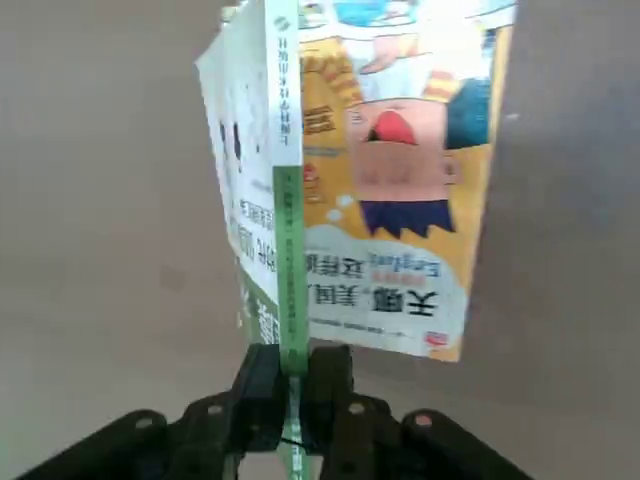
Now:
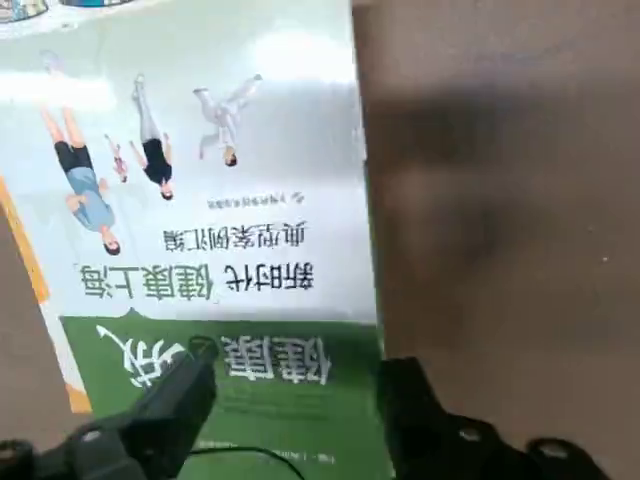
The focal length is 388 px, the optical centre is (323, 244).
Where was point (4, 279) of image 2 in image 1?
[185, 219]
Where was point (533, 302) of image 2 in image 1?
[624, 262]
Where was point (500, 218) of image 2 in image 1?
[610, 199]
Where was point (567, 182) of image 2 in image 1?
out of view
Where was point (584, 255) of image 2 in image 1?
out of view
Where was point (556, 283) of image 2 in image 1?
out of view
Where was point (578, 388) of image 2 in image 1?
out of view
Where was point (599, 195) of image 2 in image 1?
out of view
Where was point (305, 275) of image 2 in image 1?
moved
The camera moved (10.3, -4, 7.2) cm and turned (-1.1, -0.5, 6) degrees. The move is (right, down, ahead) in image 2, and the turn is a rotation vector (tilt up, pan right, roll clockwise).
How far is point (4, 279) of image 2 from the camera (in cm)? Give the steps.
Match in image 1: (185, 219)
Lens distortion: small
Without the rotation = (185, 219) rotated by (1.1, 0.5, -6) degrees = (186, 226)
Disparity in x = 186 - 4 = 182 px
Pixels from centre = 186 - 323 = -137 px
Depth = (focal length * move right - pixels from centre * move ahead) / disparity = (388 * 10.3 - (-137) * 7.2) / 182 = (3996.4 - (-986.4)) / 182 = 4982.8 / 182 = 27.4 cm
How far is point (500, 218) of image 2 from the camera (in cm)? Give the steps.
Match in image 1: (610, 199)
Lens distortion: small
Without the rotation = (610, 199) rotated by (1.1, 0.5, -6) degrees = (609, 161)
Disparity in x = 609 - 500 = 109 px
Pixels from centre = 609 - 323 = 286 px
Depth = (focal length * move right - pixels from centre * move ahead) / disparity = (388 * 10.3 - 286 * 7.2) / 109 = (3996.4 - 2059.2) / 109 = 1937.2 / 109 = 17.8 cm
